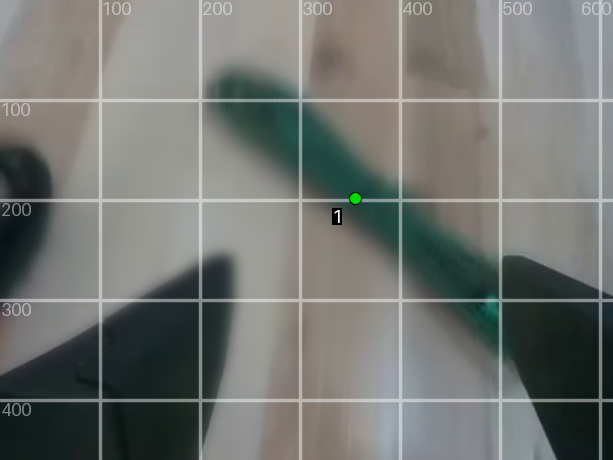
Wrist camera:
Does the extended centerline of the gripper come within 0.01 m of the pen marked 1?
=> No.
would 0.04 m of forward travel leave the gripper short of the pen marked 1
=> Yes.
